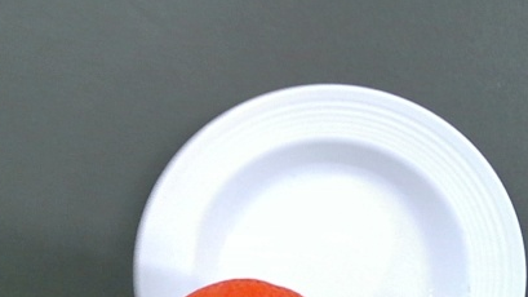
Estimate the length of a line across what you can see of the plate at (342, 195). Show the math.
Real size: about 21.2 cm
Opposite edges: (156, 184), (524, 277)
Size in the image = sqrt((524 - 156)^2 + (277 - 184)^2) = 380 px
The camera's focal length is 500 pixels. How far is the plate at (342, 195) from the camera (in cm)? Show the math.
Distance = focal length * real size / size in the image = 500 * 21.2 / 380 = 27.9 cm
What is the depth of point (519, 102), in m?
0.30
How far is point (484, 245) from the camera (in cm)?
28.0
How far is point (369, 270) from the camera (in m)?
0.31
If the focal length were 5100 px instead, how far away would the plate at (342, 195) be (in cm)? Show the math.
Distance = focal length * real size / size in the image = 5100 * 21.2 / 380 = 284.5 cm
